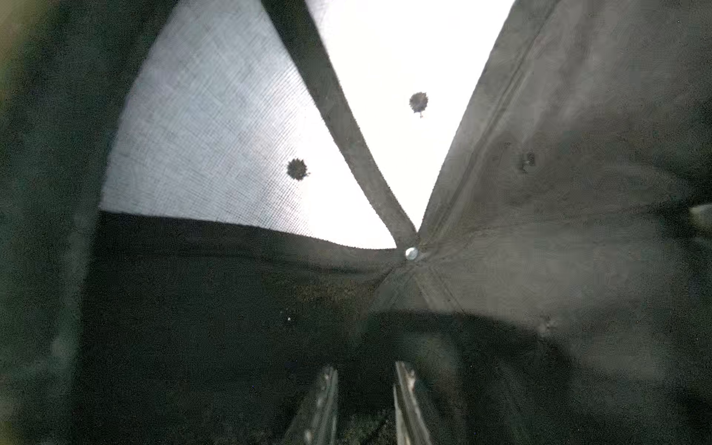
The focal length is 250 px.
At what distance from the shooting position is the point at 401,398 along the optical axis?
0.236 feet

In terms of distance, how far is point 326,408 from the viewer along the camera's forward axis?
7.6cm

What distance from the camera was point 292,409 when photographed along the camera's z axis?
0.393 feet

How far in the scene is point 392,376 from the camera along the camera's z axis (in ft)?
0.393

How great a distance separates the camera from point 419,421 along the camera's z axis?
0.216 ft
